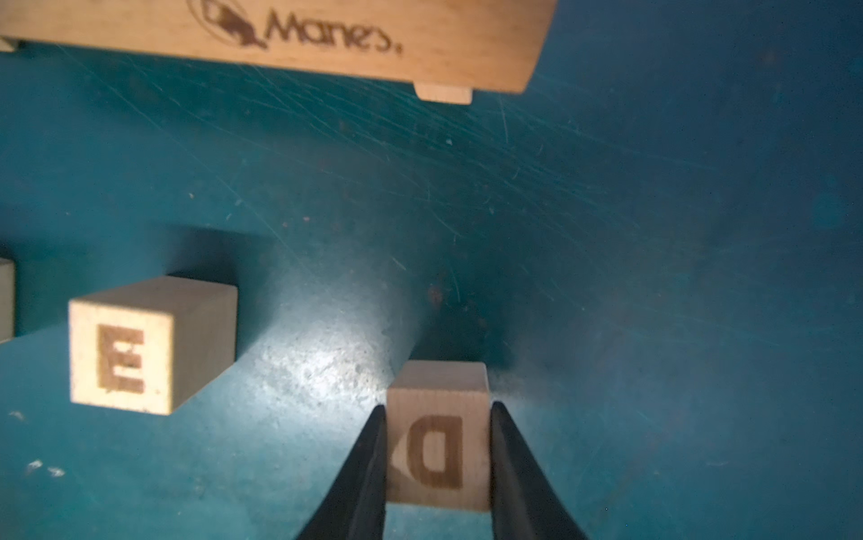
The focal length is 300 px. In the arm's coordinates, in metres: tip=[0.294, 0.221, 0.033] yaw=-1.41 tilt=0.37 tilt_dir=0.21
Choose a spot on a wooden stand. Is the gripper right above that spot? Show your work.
Wooden stand: pixel (469, 43)
Spot straight below the gripper: (445, 434)
Gap right in the picture ≈ 0.002 m
Gap up in the picture ≈ 0.090 m
Picture right, in the arm's axes = (cos(yaw), sin(yaw)) = (cos(-1.41), sin(-1.41)) = (0.160, -0.987)
Picture up, in the arm's axes = (-sin(yaw), cos(yaw)) = (0.987, 0.160)
Move = gap right * picture right + gap up * picture up = 0.002 * (0.160, -0.987) + 0.090 * (0.987, 0.160) = (0.089, 0.012) m
New position = tip + move = (0.294, 0.221) + (0.089, 0.012) = (0.383, 0.233) m
Distance to move = sqrt(0.089^2 + 0.012^2) = 0.090 m
Lined up (within 0.02 m)? 0.090 >= 0.02, so no
